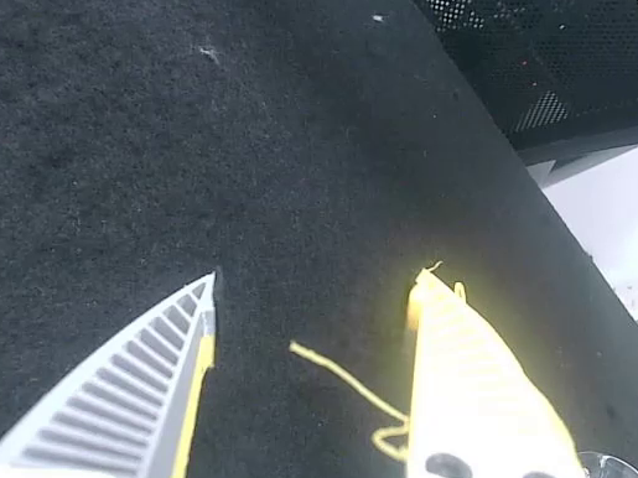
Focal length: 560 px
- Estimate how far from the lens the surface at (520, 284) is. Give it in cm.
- I'd estimate 34.9 centimeters.
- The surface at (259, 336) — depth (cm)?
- About 21.5 centimeters.
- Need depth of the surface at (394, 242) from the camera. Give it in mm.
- Around 288 millimeters.
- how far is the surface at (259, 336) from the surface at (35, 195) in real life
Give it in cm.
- I'd say 9.4 centimeters.
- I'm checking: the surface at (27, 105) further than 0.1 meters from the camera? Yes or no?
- Yes
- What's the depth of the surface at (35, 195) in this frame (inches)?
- 7.1 inches.
